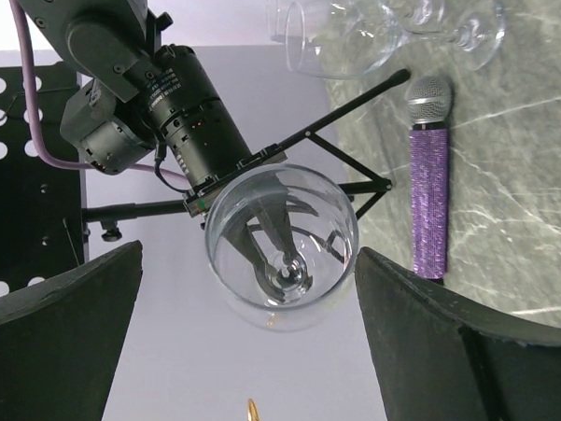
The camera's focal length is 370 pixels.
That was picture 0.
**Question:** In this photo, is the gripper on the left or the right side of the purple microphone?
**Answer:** left

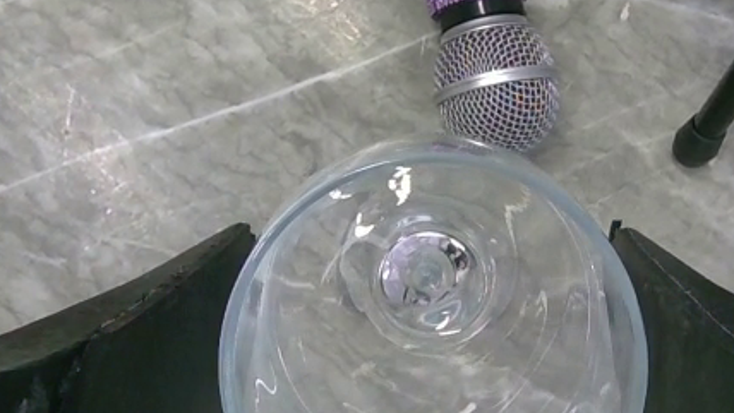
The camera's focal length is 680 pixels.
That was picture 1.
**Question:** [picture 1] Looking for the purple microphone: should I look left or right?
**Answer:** right

